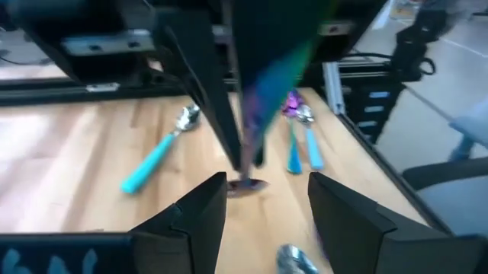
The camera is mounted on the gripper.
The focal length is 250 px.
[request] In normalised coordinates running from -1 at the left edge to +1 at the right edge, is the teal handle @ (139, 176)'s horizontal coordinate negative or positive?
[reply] negative
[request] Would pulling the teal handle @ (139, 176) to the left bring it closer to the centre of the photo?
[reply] no
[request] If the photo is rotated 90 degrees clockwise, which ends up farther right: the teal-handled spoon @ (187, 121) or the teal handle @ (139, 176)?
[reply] the teal-handled spoon
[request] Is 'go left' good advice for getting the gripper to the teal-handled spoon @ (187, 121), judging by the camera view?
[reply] yes
